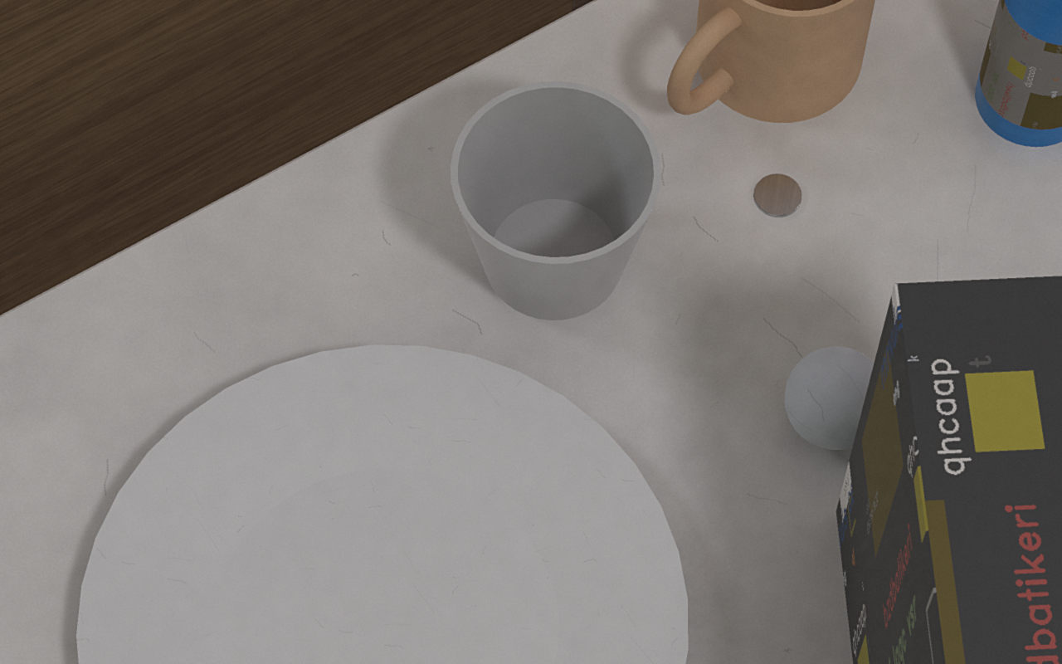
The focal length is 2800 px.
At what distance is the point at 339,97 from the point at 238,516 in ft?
2.70

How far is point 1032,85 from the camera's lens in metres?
1.19

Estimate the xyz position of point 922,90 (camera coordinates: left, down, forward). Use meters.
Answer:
(-0.175, -0.108, 1.250)

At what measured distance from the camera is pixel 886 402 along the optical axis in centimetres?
100.7

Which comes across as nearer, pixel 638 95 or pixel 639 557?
pixel 639 557

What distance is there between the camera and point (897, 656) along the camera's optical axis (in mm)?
1009

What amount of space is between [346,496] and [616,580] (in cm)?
11.8

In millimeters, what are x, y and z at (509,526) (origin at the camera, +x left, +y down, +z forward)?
(9, 80, 1149)

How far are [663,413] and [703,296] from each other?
0.06 metres

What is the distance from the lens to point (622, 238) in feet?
3.71

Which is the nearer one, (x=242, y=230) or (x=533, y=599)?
(x=533, y=599)

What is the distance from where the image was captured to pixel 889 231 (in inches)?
47.93

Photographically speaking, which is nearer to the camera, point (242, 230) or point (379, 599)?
point (379, 599)

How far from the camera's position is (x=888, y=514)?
1.01 metres

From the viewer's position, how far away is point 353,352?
1173mm

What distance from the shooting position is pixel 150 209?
1913 mm

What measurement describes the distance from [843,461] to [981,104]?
184 mm
